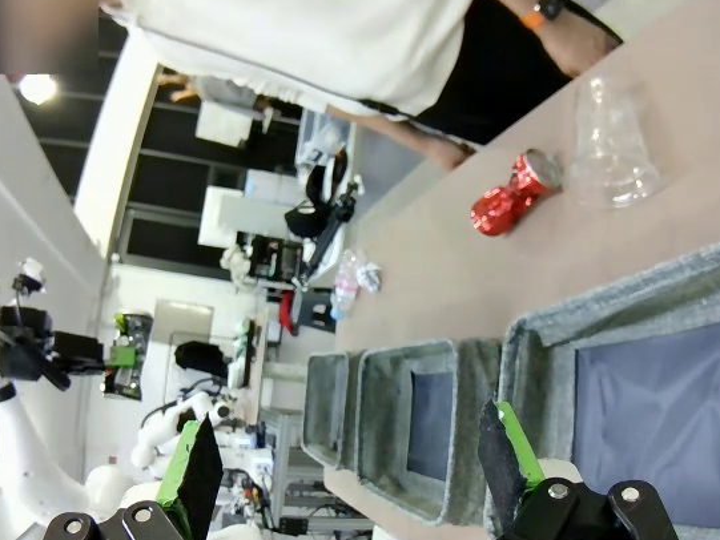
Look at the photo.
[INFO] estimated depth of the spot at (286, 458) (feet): 7.3
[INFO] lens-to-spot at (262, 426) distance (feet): 8.6
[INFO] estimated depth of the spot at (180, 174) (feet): 17.7
